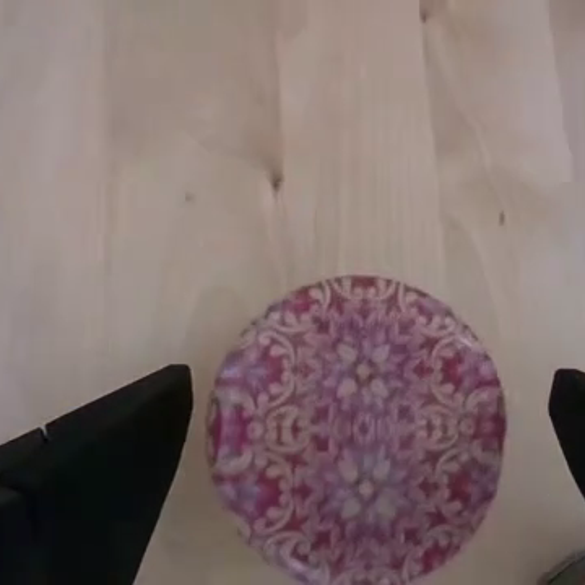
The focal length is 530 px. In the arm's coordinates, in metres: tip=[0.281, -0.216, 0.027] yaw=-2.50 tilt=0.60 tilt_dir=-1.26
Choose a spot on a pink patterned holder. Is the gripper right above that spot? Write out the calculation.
Pink patterned holder: at (356, 429)
Where the gripper would land: (359, 391)
Gap right in the picture ≈ -0.001 m
Gap up in the picture ≈ -0.008 m
Picture right, in the arm's axes = (cos(yaw), sin(yaw)) = (cos(-2.50), sin(-2.50)) = (-0.801, -0.598)
Picture up, in the arm's axes = (-sin(yaw), cos(yaw)) = (0.598, -0.801)
Move = gap right × picture right + gap up × picture up = -0.001 × (-0.801, -0.598) + (-0.008) × (0.598, -0.801) = (-0.004, 0.007) m
Target = tip + move = (0.281, -0.216) + (-0.004, 0.007) = (0.277, -0.209) m
Length of the move = √((-0.004)² + 0.007²) = 0.008 m
Lined up (within 0.02 m)? 0.008 < 0.02, so yes
